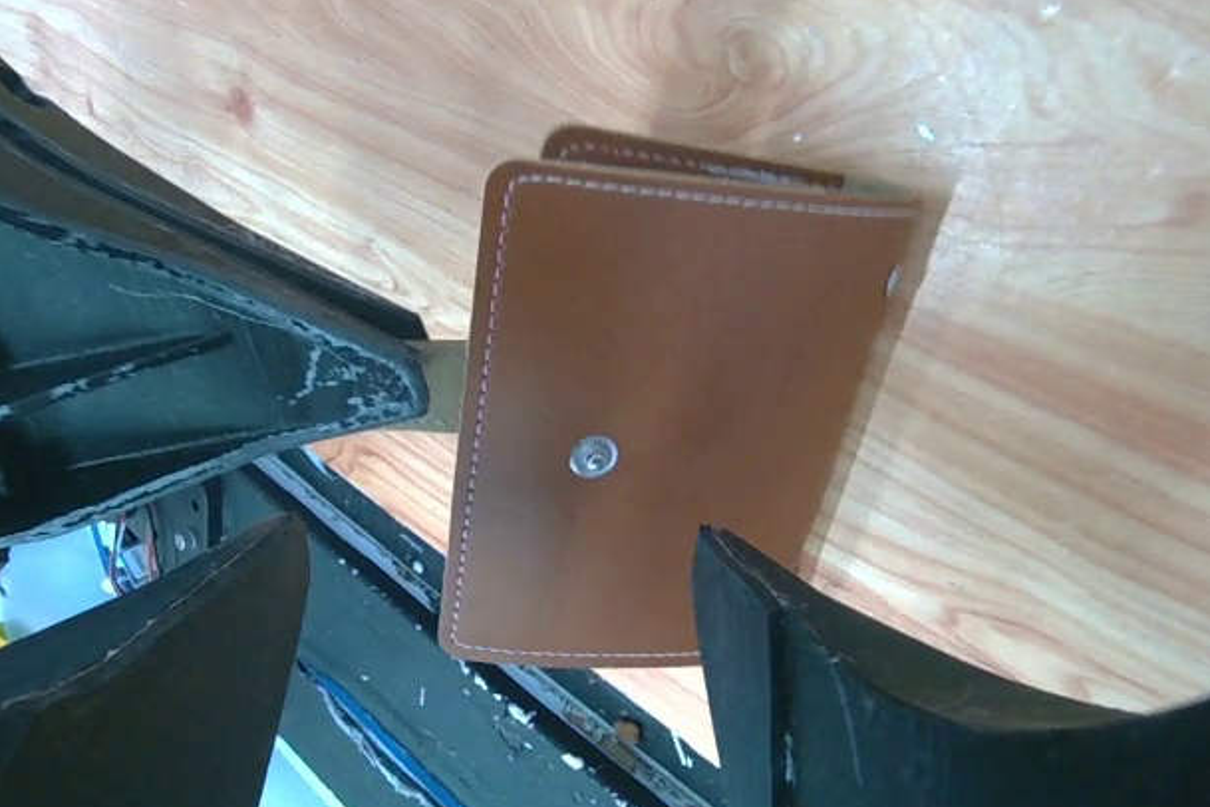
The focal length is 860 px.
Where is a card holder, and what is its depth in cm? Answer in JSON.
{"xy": [672, 440], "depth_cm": 16.3}
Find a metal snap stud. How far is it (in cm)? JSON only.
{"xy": [595, 452], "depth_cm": 16.0}
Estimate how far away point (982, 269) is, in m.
0.154
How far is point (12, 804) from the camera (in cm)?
6.6
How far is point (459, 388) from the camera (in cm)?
15.5
